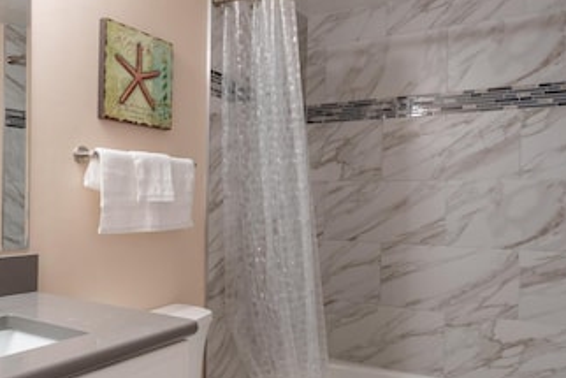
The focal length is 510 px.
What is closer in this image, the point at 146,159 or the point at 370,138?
the point at 146,159

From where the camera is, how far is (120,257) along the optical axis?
1727 millimetres

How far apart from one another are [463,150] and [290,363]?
1312mm

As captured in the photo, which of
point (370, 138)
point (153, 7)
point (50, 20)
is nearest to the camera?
point (50, 20)

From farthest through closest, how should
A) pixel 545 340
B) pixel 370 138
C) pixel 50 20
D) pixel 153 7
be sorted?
pixel 370 138 > pixel 545 340 > pixel 153 7 > pixel 50 20

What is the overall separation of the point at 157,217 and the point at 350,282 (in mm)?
1381

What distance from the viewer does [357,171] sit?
2795 mm

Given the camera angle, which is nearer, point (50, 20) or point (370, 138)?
point (50, 20)

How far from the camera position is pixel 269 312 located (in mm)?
2086

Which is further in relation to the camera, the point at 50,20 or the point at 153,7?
the point at 153,7

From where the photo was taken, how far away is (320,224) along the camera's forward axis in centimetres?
288

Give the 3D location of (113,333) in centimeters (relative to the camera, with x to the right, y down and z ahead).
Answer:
(-35, 30, 103)

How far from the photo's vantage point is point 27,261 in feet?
4.65

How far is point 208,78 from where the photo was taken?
212 centimetres

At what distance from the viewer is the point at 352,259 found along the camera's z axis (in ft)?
9.12

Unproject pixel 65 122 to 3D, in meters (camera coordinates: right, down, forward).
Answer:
(-0.68, -0.21, 1.54)

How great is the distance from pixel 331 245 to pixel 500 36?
1328 mm

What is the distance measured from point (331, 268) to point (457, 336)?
72 centimetres

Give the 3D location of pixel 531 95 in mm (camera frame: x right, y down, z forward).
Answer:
(1126, -423, 2410)

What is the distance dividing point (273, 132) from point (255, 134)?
8cm

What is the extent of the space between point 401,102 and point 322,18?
0.69 metres

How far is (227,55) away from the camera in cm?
217

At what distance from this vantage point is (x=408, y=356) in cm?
260
